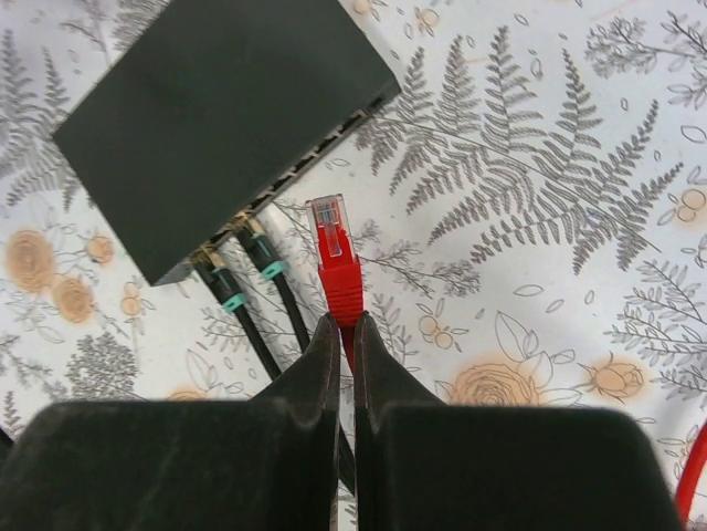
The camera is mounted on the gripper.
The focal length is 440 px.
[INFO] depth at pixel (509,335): 20 centimeters
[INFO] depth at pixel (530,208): 20 centimeters
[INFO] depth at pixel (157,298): 25 centimeters
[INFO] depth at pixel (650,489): 3 centimeters
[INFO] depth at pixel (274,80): 20 centimeters
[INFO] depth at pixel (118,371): 26 centimeters
